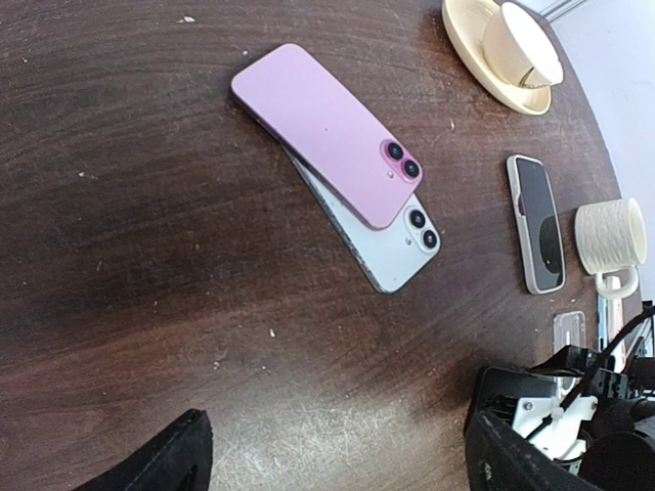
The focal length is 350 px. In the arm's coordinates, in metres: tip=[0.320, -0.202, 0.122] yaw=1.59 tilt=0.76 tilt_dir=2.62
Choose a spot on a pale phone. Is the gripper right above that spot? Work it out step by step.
Pale phone: at (390, 255)
Spot straight below the gripper: (256, 379)
Offset right in the image ≈ 0.090 m
Offset up in the image ≈ 0.082 m
Image right, in the arm's axes = (cos(yaw), sin(yaw)) = (cos(1.59), sin(1.59)) = (-0.019, 1.000)
Image up, in the arm's axes = (-sin(yaw), cos(yaw)) = (-1.000, -0.019)
Move = offset right × image right + offset up × image up = 0.090 × (-0.019, 1.000) + 0.082 × (-1.000, -0.019) = (-0.084, 0.088) m
Goal = tip + move = (0.320, -0.202) + (-0.084, 0.088) = (0.236, -0.114) m
Length of the move = √((-0.084)² + 0.088²) = 0.122 m
Lined up (within 0.02 m)? 0.122 ≥ 0.02, so no
